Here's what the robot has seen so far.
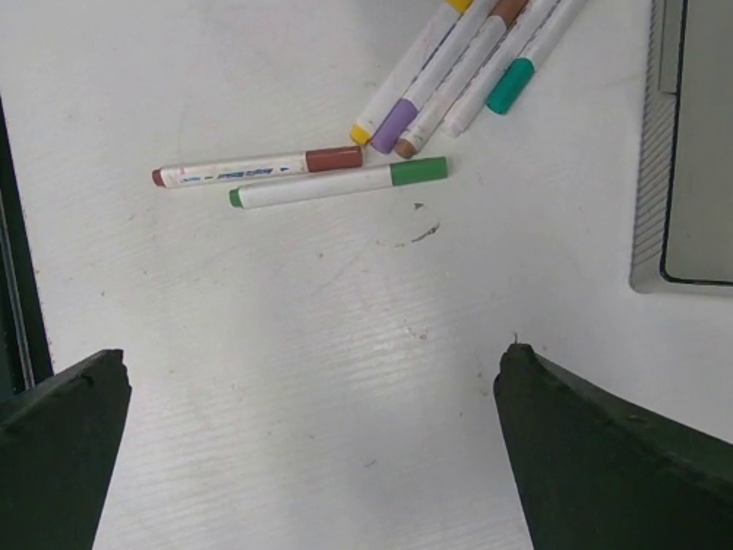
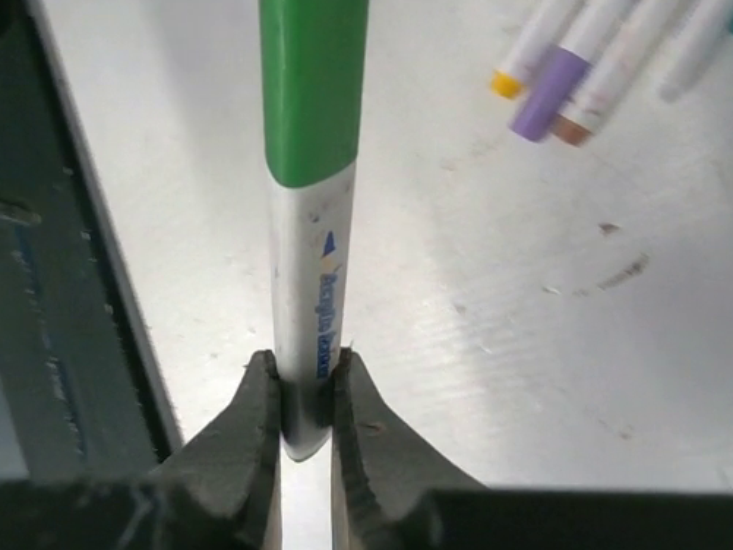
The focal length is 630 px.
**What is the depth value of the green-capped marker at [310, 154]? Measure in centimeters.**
Approximately 8.1 cm

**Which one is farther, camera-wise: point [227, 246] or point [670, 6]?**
Point [227, 246]

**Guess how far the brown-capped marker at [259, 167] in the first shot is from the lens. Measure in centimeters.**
Approximately 36.6 cm

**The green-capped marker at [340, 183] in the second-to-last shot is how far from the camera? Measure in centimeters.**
Approximately 35.5 cm

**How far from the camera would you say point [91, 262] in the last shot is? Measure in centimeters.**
Approximately 35.3 cm

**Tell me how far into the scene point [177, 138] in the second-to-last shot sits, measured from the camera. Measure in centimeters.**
Approximately 37.5 cm

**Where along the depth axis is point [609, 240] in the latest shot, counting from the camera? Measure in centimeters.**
Approximately 22.1 cm

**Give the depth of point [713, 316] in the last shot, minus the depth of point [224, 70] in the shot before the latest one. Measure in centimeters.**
-17.0 cm

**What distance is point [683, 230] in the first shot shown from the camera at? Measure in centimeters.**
Approximately 33.8 cm

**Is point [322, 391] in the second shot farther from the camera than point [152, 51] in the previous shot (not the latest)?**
No

